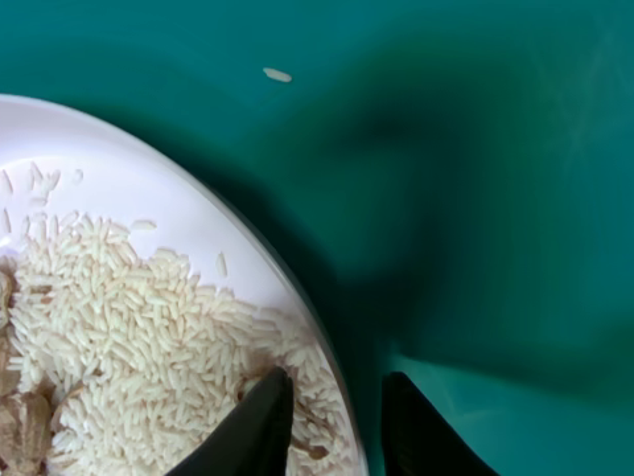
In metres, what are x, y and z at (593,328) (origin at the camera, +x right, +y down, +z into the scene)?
(0.063, 0.021, 0.094)

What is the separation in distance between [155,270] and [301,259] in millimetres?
41

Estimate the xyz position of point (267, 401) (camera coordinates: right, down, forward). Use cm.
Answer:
(-0.9, 2.9, 7.7)

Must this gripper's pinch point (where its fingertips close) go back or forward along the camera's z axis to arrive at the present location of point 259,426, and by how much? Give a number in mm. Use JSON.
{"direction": "back", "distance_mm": 27}

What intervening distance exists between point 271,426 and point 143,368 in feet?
0.214

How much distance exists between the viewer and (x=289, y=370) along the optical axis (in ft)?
0.355

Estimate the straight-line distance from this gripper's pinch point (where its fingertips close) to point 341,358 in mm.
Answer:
19

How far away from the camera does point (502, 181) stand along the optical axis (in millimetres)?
94

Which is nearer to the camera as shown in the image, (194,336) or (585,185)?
(585,185)

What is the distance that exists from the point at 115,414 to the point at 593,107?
0.147 meters

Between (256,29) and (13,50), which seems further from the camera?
(13,50)

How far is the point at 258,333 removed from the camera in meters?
0.111

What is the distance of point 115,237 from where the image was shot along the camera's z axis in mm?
122

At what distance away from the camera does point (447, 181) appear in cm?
9.8

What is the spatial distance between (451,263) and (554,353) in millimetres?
32

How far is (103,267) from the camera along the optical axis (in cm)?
12.4

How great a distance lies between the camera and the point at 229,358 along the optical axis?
114mm

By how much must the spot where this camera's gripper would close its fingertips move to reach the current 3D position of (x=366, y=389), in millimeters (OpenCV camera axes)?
(9, 6, 19)

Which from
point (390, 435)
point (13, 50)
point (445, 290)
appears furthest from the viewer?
point (13, 50)

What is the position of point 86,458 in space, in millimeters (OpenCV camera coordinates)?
(-70, 67, 133)

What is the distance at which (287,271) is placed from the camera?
10.9 centimetres

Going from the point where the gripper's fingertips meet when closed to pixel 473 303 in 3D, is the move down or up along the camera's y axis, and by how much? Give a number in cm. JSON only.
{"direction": "up", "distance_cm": 1.8}

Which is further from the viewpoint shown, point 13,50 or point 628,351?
point 13,50

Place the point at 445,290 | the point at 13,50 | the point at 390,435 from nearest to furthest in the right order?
1. the point at 390,435
2. the point at 445,290
3. the point at 13,50

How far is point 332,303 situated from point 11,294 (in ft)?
0.329

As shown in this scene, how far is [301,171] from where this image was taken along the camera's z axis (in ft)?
0.352

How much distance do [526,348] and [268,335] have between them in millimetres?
63
